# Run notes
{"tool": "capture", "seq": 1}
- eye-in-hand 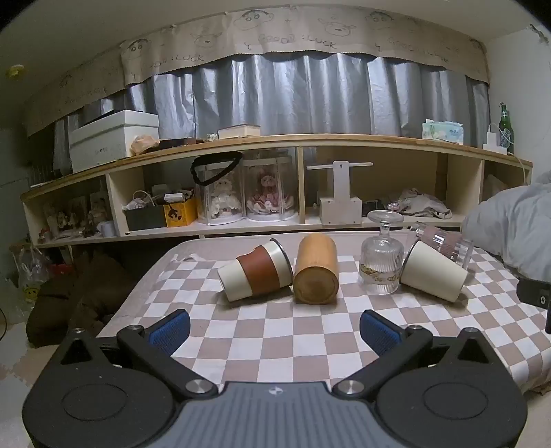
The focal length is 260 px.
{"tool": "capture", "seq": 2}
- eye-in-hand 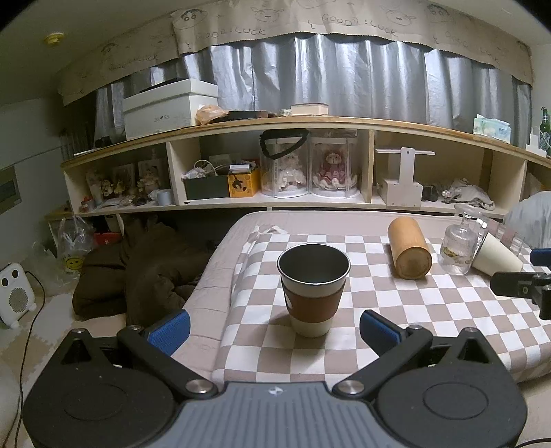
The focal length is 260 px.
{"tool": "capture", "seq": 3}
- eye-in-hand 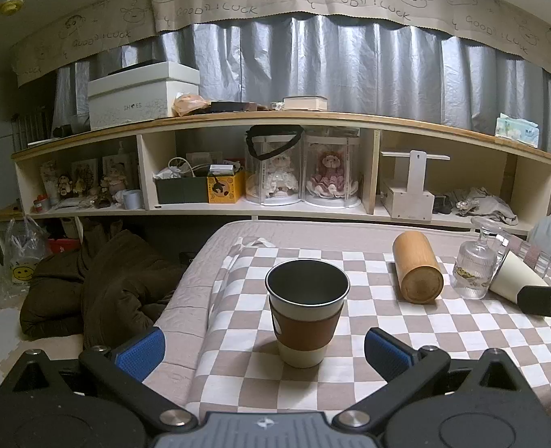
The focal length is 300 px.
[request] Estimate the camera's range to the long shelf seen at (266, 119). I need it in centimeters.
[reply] 78.3 cm.
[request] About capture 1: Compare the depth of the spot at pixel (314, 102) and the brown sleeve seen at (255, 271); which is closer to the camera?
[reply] The brown sleeve seen at (255, 271).
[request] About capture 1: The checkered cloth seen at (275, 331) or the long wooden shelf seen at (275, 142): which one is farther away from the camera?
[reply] The long wooden shelf.
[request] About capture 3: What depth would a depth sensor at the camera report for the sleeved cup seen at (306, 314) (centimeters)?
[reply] 26.3 cm.
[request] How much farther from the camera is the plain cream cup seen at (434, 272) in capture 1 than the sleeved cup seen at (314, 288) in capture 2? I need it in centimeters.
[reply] 7.4 cm.
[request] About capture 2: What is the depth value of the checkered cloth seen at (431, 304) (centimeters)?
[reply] 34.7 cm.
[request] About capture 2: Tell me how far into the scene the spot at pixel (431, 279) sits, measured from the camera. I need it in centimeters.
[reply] 39.6 cm.
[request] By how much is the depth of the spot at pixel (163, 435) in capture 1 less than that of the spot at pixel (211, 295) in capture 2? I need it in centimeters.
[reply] 45.5 cm.
